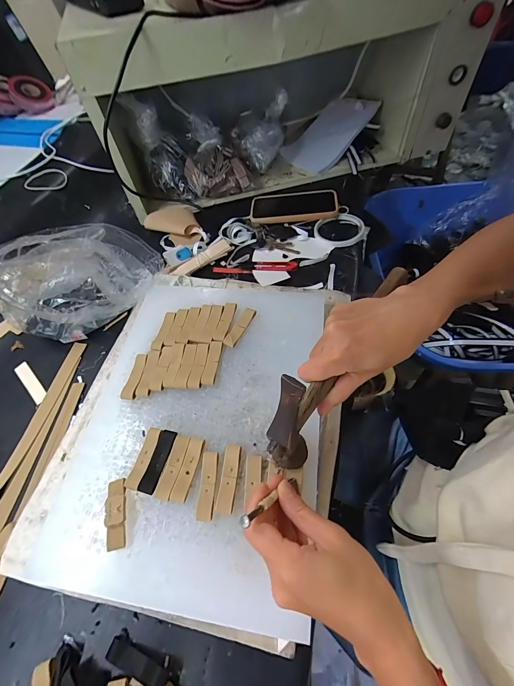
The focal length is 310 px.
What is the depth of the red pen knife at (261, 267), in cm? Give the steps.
Opposite edges: (212, 270), (298, 266)
Real size across the line of sight ≈ 14.5 cm
Apparent size = sqrt((298 - 212)^2 + (270 - 266)^2) = 86 px
Distance from the camera = focal length * real size / apparent size = 310 * 14.5 / 86 = 52.3 cm
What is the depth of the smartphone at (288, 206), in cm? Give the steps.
Opposite edges: (250, 211), (338, 204)
Real size across the line of sight ≈ 17.2 cm
Apparent size = sqrt((338 - 250)^2 + (211 - 204)^2) = 88 px
Distance from the camera = focal length * real size / apparent size = 310 * 17.2 / 88 = 60.6 cm
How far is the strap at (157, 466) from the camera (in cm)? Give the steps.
Opposite edges: (170, 431), (144, 493)
Real size across the line of sight ≈ 7.0 cm
Apparent size = sqrt((170 - 144)^2 + (493 - 431)^2) = 67 px
Distance from the camera = focal length * real size / apparent size = 310 * 7.0 / 67 = 32.4 cm
